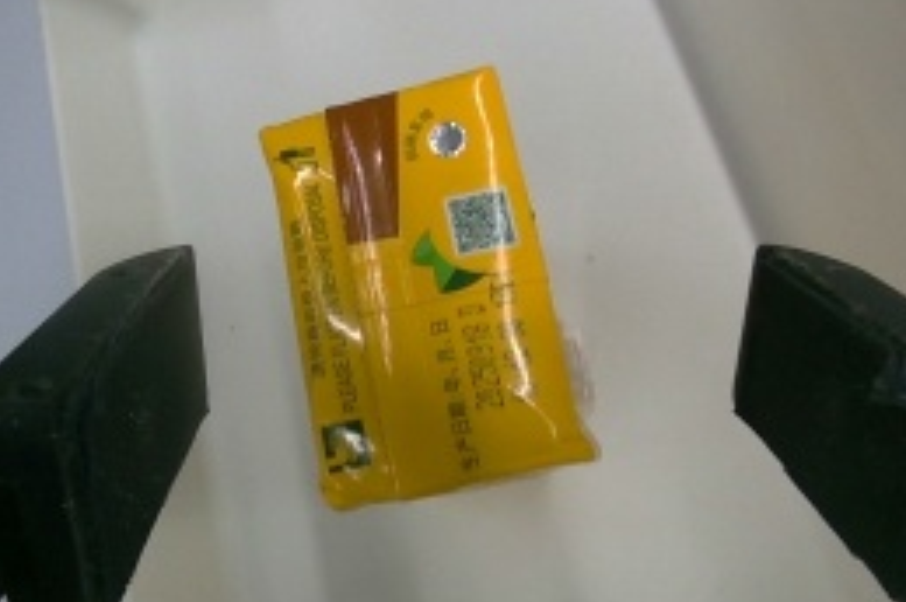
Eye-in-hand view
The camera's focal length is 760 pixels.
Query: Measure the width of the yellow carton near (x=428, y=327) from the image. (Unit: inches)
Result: 1.5 inches
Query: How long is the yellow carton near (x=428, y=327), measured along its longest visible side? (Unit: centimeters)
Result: 6.0 centimeters
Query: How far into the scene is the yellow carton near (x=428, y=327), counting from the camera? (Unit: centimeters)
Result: 11.2 centimeters
